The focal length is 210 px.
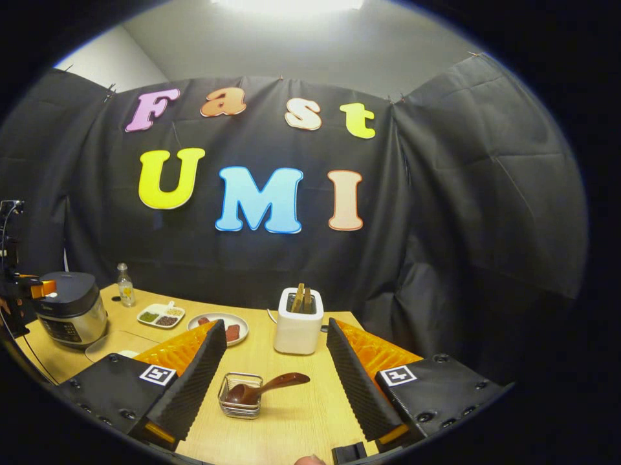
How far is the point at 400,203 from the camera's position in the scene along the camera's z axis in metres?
0.914

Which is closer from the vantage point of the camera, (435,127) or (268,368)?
(268,368)

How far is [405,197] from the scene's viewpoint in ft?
3.015

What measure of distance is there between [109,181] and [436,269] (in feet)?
5.011

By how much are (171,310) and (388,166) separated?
1186 mm

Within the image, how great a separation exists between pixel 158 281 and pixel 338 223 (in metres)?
0.858

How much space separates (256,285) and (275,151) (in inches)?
25.90

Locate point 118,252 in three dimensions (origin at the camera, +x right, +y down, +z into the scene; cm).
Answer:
(-88.1, 10.4, 64.0)

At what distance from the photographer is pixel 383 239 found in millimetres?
910

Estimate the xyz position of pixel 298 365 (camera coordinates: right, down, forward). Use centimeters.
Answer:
(-1.5, 38.9, 43.2)

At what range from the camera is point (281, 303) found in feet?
1.718

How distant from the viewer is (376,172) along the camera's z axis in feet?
3.060

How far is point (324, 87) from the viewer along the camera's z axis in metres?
0.911

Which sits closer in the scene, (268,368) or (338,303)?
(268,368)

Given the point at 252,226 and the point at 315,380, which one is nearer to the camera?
the point at 315,380

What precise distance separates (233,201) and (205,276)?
37.8cm

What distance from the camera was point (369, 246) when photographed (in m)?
0.907

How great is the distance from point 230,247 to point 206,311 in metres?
0.313

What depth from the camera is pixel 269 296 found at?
2.706ft

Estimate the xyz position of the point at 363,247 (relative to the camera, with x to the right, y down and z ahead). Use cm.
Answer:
(23.9, 7.3, 91.0)

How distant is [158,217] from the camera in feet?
2.286
